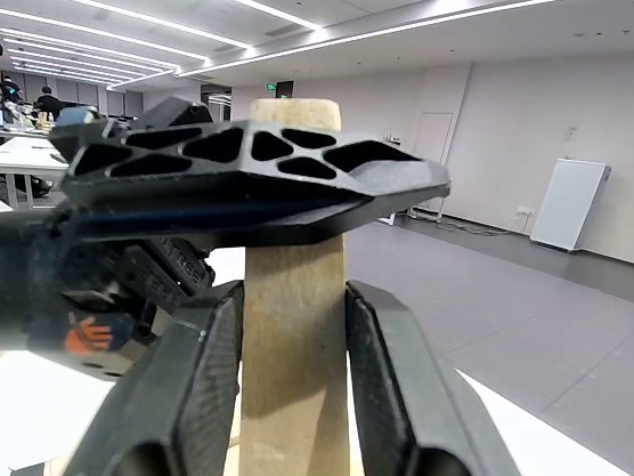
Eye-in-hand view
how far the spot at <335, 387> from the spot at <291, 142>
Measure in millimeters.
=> ~68 mm.
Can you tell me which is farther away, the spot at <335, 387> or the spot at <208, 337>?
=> The spot at <335, 387>.
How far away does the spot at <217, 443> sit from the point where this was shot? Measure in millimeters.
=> ~69 mm.
